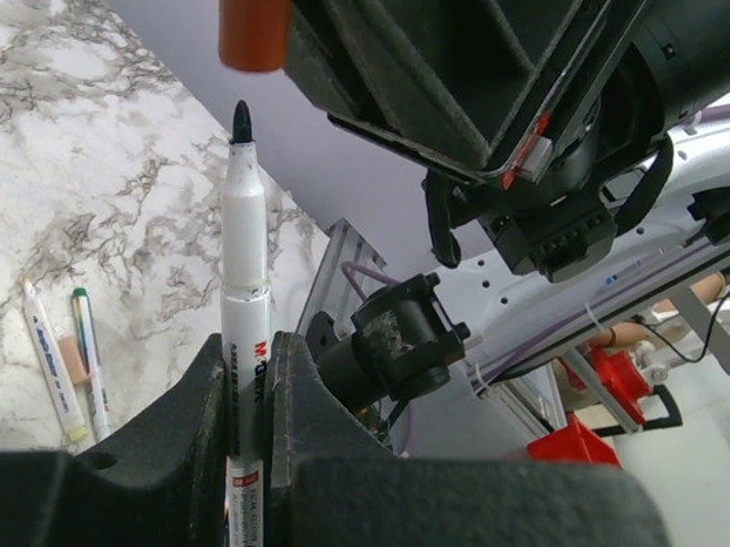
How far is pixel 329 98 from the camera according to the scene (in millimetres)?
145

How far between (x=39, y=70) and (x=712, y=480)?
2.695 metres

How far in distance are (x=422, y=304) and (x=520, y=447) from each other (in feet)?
1.580

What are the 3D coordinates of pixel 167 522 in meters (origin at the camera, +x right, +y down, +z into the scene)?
(-0.016, 0.020, 0.045)

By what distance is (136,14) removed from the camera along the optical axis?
685 millimetres

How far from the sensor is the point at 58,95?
1.601 feet

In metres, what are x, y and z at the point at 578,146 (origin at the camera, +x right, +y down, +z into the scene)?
(0.075, -0.046, 0.225)

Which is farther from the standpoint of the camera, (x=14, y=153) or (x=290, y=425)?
(x=14, y=153)

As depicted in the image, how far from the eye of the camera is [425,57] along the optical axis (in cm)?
11.8

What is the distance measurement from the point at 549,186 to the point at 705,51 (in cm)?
6.5

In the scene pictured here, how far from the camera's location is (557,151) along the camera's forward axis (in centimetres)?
15.3

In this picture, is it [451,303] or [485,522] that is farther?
[451,303]

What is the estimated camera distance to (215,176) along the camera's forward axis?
627mm

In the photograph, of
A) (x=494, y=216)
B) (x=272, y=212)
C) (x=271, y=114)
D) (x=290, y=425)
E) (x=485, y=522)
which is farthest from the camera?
(x=271, y=114)

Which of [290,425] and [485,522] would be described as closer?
[485,522]

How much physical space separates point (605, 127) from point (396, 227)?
1.865ft

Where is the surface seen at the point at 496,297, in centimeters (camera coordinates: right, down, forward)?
(9.9, 1.8, 47.4)

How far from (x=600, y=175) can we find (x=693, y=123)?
0.145 metres

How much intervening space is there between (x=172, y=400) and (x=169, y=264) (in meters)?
0.413

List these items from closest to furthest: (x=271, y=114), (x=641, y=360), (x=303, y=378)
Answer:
(x=303, y=378) < (x=271, y=114) < (x=641, y=360)

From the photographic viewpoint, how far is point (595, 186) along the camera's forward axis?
265 millimetres

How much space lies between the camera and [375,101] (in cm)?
14.0

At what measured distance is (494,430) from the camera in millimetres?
829
